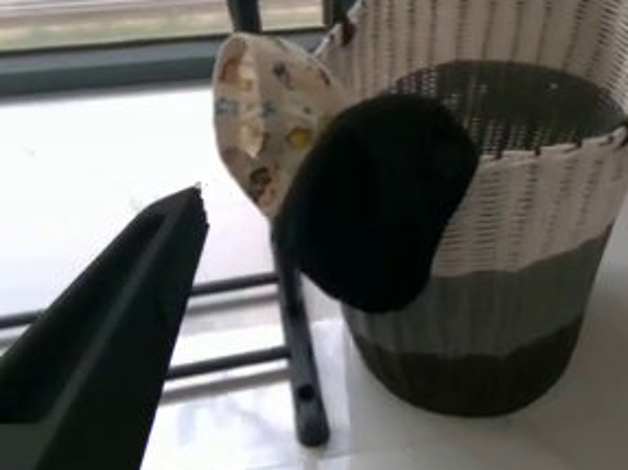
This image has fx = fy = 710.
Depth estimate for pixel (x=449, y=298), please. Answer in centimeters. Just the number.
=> 68.7
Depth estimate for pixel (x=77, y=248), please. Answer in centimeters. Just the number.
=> 113.9
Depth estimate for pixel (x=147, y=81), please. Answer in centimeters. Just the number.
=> 146.1
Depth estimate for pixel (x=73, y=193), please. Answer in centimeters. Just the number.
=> 123.5
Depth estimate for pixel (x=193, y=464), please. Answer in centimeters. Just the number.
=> 86.7
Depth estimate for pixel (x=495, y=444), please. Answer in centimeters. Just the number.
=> 84.9
